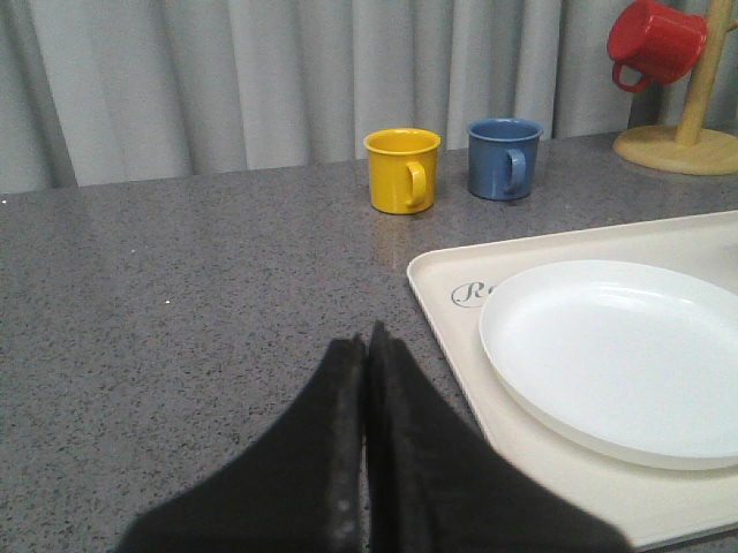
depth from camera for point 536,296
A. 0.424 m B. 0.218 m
A
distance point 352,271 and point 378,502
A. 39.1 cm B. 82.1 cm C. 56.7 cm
A
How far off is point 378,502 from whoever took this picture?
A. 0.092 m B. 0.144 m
A
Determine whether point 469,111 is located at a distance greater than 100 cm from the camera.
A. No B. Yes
A
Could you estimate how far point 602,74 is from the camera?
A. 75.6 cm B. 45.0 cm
A
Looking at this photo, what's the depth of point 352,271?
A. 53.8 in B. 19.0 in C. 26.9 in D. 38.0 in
B
